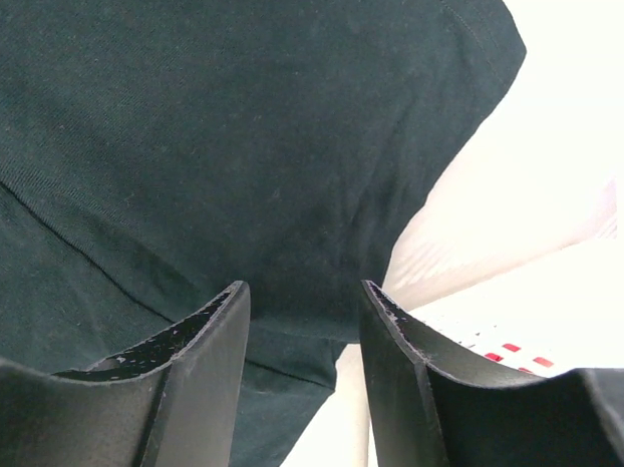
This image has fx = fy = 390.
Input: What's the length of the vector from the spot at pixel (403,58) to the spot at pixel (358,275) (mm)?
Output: Roughly 92 mm.
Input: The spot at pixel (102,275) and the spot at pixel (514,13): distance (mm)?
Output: Around 193 mm.
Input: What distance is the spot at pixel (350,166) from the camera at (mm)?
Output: About 159 mm from the camera.
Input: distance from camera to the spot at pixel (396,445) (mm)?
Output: Roughly 86 mm from the viewpoint.
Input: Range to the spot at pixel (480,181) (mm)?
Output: 199 mm, roughly.
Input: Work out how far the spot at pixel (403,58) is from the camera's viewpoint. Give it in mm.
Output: I'd say 150 mm.
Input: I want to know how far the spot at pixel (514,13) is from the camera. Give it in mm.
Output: About 166 mm from the camera.
